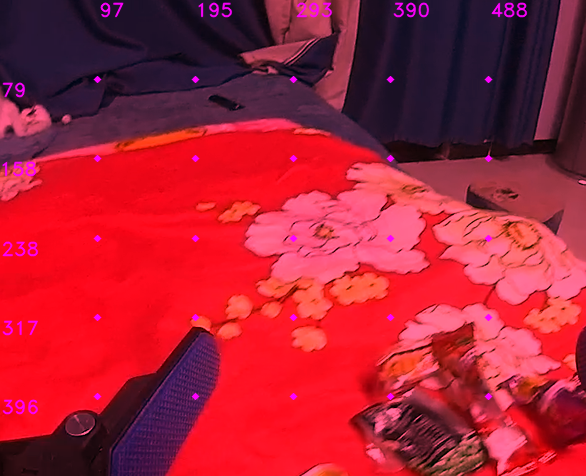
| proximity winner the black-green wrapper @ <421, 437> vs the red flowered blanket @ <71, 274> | the black-green wrapper |
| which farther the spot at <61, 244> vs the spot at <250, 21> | the spot at <250, 21> |
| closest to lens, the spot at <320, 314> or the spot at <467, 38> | the spot at <320, 314> |
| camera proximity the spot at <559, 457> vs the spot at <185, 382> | the spot at <185, 382> |
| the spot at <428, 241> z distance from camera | 16 in |
